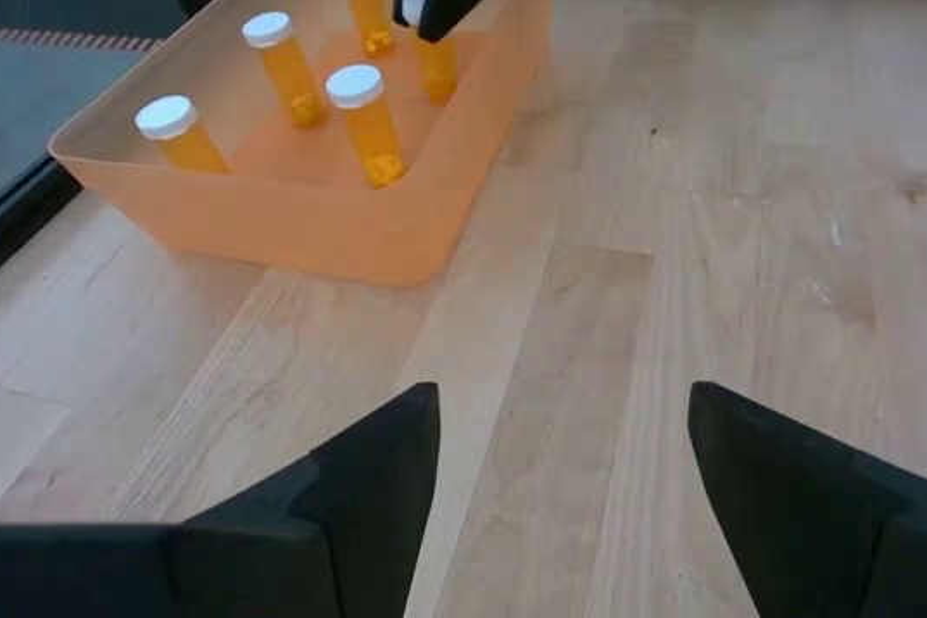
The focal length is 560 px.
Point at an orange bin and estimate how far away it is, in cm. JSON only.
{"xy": [292, 214], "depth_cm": 23.2}
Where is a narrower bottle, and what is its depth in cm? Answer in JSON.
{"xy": [170, 126], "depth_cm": 26.0}
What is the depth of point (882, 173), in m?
0.275
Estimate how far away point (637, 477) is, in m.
0.200
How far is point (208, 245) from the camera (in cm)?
28.1
